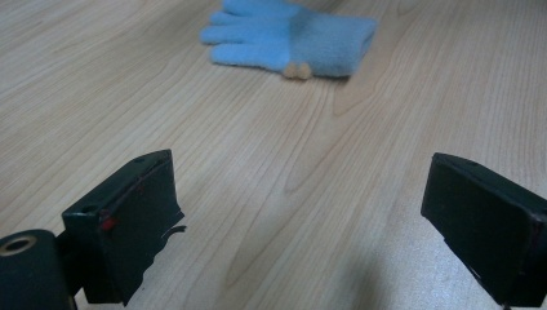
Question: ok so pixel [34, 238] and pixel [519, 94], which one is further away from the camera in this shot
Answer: pixel [519, 94]

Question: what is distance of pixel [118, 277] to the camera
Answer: 0.064 m

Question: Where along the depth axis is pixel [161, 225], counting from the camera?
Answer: 0.081 m

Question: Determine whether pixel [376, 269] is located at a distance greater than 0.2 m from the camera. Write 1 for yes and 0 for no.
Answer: 0

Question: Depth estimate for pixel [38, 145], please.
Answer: 0.167 m

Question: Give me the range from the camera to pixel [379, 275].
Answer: 0.115 m

